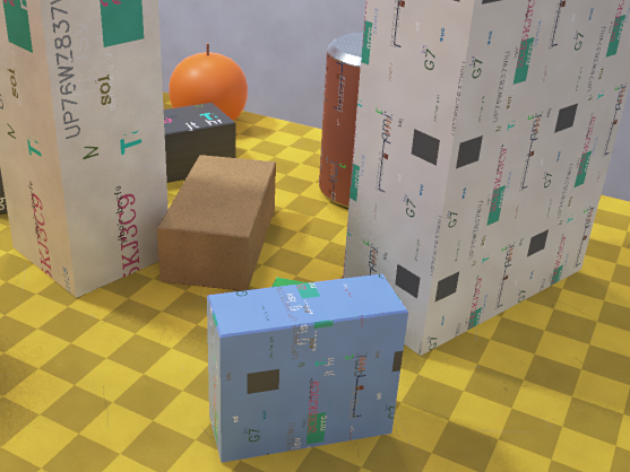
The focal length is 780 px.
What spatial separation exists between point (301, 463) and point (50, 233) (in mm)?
198

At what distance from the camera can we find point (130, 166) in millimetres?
430

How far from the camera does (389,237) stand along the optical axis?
403mm

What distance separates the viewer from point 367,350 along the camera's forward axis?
33.1 cm

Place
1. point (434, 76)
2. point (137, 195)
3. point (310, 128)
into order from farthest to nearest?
point (310, 128)
point (137, 195)
point (434, 76)

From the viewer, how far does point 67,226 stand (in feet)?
1.36

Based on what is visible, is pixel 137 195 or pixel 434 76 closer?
pixel 434 76

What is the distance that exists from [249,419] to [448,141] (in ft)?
0.49

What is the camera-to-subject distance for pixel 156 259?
47.4 cm

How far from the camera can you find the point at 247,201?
470 millimetres

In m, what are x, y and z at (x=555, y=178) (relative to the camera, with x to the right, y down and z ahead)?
(0.129, -0.031, 0.425)

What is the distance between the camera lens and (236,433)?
33.3 cm

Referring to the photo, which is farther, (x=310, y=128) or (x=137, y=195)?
(x=310, y=128)

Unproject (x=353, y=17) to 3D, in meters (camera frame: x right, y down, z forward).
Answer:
(0.047, -0.267, 0.945)

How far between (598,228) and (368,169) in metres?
0.22

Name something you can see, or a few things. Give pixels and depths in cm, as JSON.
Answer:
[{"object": "box", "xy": [217, 224], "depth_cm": 44.5}]

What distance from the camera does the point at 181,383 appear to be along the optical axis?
0.38 meters

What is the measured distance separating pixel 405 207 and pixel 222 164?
169 mm
